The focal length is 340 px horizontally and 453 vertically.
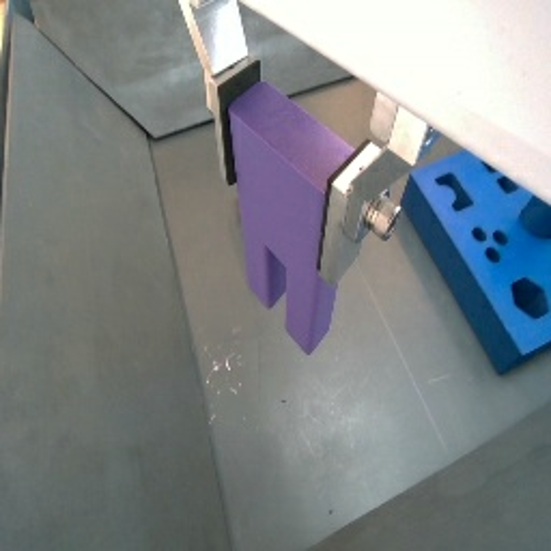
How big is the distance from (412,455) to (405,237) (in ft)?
0.769

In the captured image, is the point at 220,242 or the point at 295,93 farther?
the point at 295,93

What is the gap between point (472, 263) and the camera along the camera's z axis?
41.9cm

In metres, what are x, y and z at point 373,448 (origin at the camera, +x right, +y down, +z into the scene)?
(0.119, 0.148, 0.381)

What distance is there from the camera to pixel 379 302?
0.457 m

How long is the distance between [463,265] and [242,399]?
30.8cm

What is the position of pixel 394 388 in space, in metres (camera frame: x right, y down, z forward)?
(0.153, 0.104, 0.408)

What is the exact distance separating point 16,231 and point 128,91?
0.315 metres

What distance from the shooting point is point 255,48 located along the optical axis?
0.613 m

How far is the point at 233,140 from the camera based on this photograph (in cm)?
14.1

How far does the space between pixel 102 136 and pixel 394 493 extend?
53.9cm

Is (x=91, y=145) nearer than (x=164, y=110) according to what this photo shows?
Yes

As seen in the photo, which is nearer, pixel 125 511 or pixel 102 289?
pixel 125 511

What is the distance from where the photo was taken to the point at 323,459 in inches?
14.88

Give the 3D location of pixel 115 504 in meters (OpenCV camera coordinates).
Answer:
(-0.132, 0.148, 0.285)

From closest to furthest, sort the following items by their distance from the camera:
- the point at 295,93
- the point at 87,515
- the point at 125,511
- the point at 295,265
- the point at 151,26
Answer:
the point at 295,265
the point at 87,515
the point at 125,511
the point at 151,26
the point at 295,93

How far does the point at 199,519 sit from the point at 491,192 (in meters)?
0.486

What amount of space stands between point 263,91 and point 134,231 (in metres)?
0.371

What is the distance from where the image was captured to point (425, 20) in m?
0.064

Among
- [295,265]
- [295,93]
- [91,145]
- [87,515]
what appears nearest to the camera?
[295,265]

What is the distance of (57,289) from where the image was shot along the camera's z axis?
13.47 inches

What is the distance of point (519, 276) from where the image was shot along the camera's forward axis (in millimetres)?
410

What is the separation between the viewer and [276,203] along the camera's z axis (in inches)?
5.38
